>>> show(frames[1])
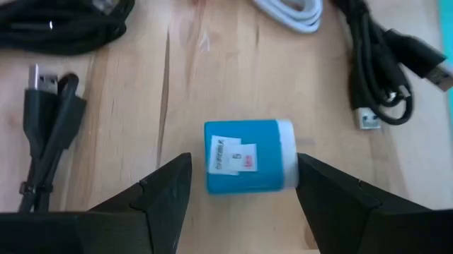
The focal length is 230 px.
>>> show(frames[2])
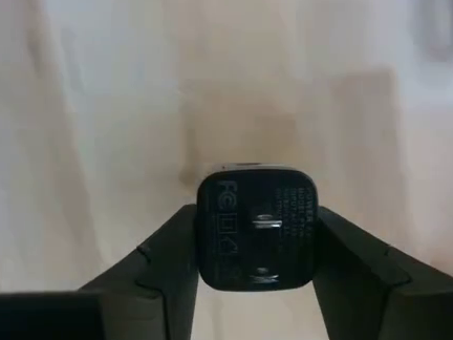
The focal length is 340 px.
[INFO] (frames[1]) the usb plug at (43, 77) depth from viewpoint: 11.3 cm.
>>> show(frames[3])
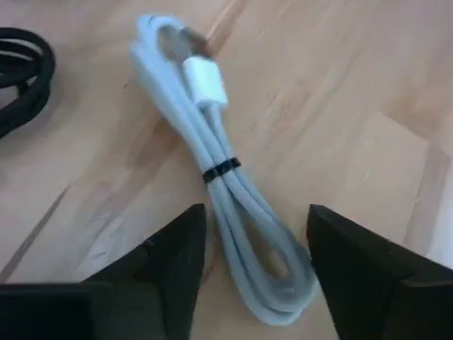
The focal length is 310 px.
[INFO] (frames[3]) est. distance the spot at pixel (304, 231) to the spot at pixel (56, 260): 8.4 cm.
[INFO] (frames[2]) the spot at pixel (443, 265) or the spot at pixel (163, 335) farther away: The spot at pixel (443, 265).
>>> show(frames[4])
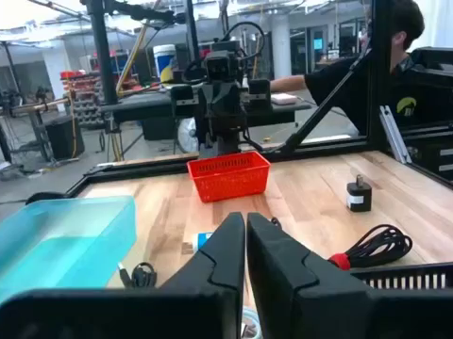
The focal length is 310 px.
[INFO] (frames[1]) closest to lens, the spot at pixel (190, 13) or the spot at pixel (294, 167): The spot at pixel (294, 167).
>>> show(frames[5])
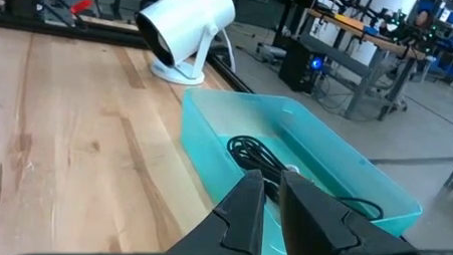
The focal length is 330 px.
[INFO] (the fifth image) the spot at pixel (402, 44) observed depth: 315.2 cm.
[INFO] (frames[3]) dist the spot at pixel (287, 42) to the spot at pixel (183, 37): 5.3 cm.
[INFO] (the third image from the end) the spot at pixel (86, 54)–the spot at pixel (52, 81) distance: 1.6 cm.
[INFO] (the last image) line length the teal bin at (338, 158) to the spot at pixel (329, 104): 331.5 cm.
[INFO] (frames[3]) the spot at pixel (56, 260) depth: 9.5 cm.
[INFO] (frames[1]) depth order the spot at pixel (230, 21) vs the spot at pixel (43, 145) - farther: The spot at pixel (230, 21).
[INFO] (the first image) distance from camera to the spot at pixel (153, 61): 13.6 cm.
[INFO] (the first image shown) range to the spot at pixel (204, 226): 11.7 cm.
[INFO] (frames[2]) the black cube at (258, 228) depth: 8.9 cm.
